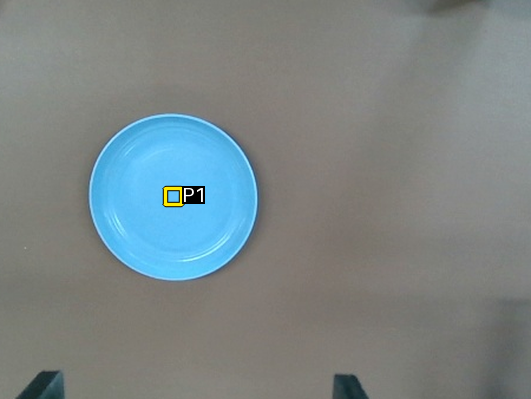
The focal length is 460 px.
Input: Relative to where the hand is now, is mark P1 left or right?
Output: left
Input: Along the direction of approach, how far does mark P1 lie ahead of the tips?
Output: 404 mm
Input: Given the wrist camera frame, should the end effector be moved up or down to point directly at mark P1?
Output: up
